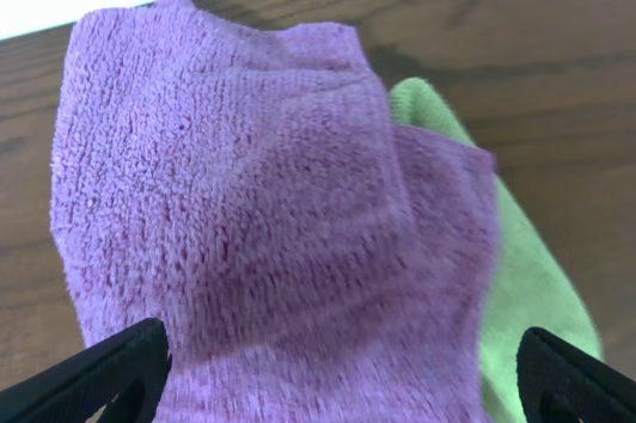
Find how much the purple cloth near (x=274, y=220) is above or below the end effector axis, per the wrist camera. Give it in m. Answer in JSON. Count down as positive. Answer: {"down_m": -0.015}
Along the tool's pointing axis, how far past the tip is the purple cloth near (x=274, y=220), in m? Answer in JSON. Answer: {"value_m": 0.045}
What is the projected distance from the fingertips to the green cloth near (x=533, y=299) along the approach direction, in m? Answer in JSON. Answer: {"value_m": 0.050}
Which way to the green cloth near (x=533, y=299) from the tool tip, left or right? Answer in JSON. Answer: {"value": "right"}
